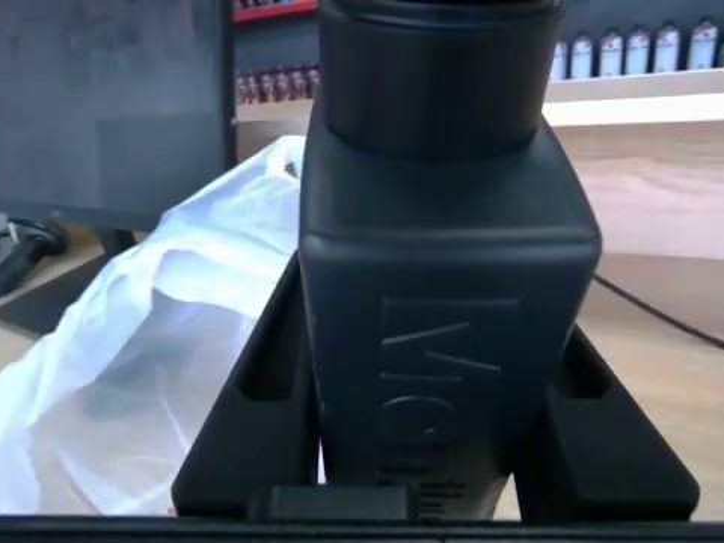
What's the distance from my viewpoint to the surface at (x=278, y=341), in metres? A rough figure will do. Number only. -> 0.09
Do you think the bottle seen at (x=441, y=287) or the bag seen at (x=138, y=355) is closer to the camera? -> bottle
what is distance between the bag seen at (x=138, y=355) and the bottle seen at (x=441, y=287)
[metres] A rough figure will do. Number only. -> 0.37
